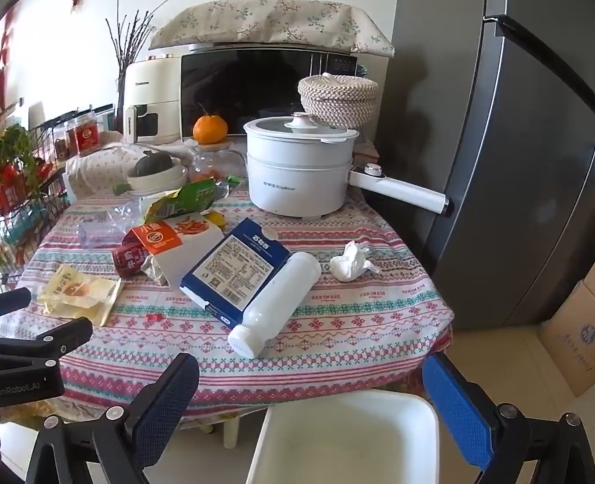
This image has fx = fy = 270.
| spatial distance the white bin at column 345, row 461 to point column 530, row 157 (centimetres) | 67.0 |
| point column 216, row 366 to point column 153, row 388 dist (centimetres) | 22.6 |
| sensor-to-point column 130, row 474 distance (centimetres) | 3.7 |
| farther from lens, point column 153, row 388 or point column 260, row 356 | point column 260, row 356 |
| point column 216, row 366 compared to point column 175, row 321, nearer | point column 216, row 366 |
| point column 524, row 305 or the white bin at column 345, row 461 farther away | point column 524, row 305 |
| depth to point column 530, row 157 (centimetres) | 37.3 |
